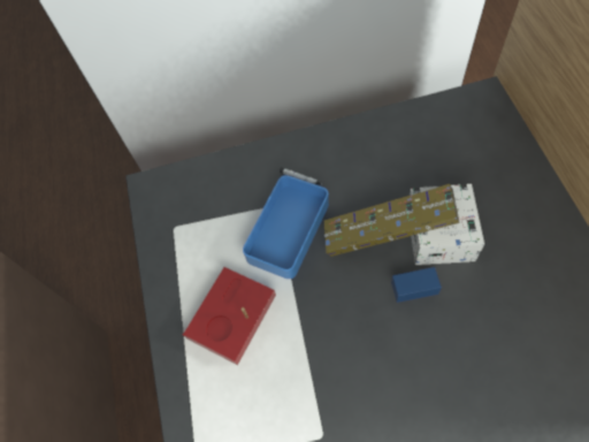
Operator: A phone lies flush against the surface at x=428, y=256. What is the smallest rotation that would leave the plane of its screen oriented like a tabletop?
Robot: about 90 deg
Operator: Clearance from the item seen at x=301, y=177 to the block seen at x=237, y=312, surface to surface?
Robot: about 23.4 centimetres
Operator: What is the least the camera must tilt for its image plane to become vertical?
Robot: about 62 deg
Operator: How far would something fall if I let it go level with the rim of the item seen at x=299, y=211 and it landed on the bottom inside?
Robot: about 3.7 centimetres
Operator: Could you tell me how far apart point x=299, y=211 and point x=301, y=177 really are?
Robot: about 7.3 centimetres
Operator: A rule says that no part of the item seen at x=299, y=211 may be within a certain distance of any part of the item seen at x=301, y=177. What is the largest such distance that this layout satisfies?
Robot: about 1.9 centimetres
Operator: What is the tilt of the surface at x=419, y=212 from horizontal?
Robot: about 25 deg
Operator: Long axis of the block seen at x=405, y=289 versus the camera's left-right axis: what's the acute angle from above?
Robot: about 10 deg
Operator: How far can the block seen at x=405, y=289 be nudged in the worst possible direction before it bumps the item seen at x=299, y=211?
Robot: about 16.4 centimetres
